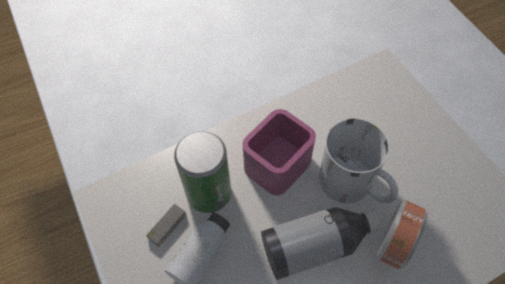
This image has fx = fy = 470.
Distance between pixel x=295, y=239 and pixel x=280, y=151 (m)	0.17
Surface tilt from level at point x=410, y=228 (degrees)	10
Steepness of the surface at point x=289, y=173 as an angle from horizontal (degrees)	89
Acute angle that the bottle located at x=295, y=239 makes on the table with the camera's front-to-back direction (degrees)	73
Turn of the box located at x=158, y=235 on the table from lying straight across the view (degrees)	53
